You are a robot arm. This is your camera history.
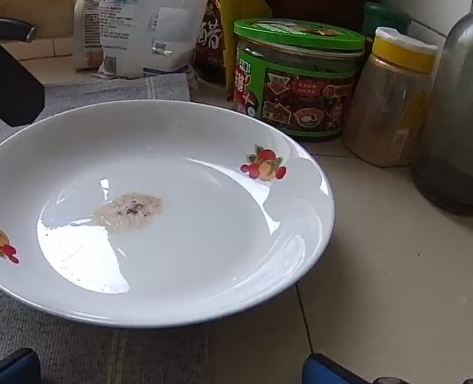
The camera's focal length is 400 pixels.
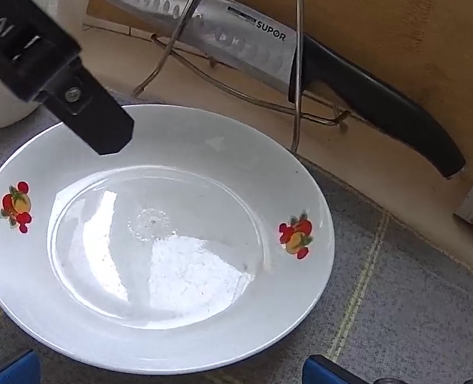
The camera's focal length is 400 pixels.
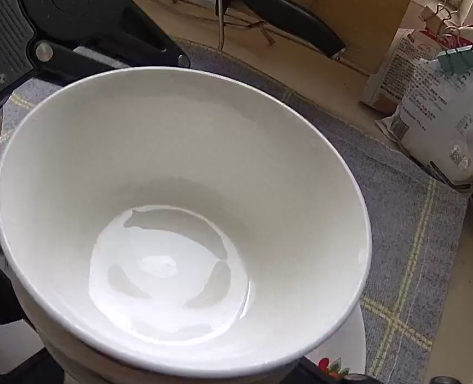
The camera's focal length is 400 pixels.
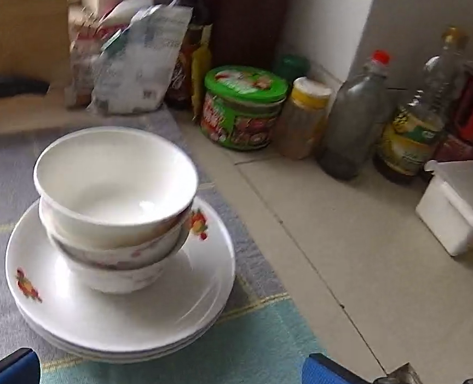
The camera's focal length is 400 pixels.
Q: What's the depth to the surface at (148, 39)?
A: 49.1 cm.
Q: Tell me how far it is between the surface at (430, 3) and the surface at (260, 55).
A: 26.2 cm.
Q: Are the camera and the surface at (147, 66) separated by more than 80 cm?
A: No.
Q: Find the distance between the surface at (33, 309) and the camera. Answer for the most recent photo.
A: 25.7 cm.
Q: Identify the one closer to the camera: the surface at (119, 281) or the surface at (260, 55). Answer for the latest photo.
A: The surface at (119, 281).
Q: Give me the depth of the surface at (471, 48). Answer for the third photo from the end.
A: 22.3 cm.
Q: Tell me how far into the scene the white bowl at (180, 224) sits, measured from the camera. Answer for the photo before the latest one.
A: 14.6 cm.
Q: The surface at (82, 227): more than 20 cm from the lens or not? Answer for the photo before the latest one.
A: No.
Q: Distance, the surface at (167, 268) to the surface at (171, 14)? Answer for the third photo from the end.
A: 20.0 cm.
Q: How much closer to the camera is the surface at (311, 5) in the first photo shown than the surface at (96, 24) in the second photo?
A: 8.0 cm.
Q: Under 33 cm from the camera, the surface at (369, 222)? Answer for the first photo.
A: Yes.
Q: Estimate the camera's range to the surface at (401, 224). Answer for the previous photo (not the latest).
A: 28.9 cm.
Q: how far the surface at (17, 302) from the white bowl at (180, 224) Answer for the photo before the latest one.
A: 6.8 cm.
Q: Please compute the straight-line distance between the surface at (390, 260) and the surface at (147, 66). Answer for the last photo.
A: 38.0 cm.
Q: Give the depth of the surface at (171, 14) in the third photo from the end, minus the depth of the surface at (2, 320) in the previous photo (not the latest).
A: 16.7 cm.
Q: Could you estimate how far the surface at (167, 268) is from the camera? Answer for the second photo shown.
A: 20.5 cm.
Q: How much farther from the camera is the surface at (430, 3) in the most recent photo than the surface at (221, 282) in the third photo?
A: 32.2 cm.
